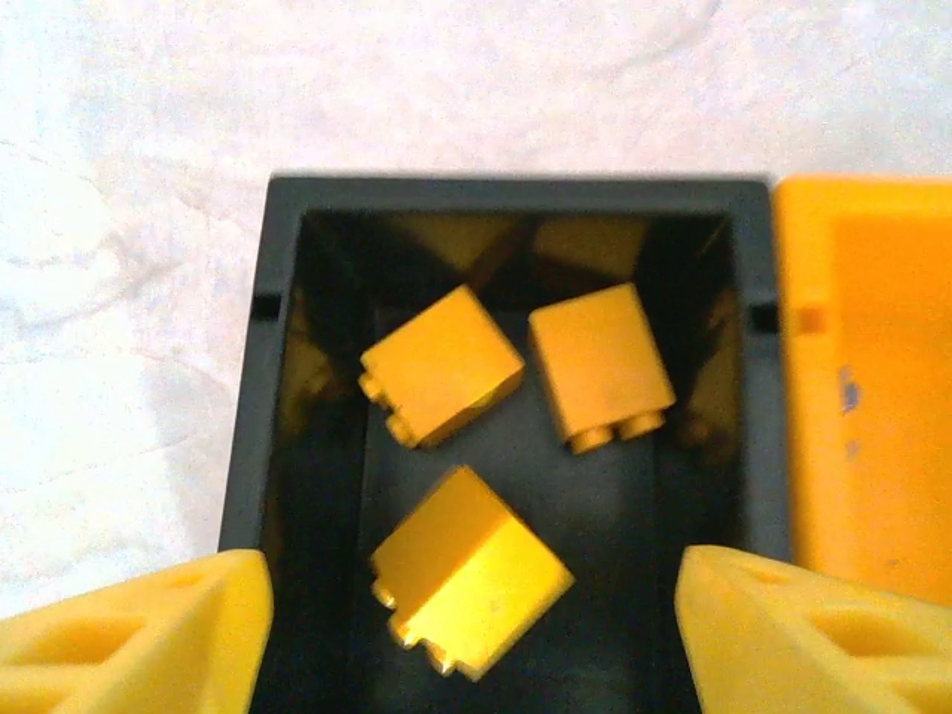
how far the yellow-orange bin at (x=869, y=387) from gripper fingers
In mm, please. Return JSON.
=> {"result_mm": 169}
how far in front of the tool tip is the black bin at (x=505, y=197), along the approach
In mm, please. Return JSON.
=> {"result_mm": 73}
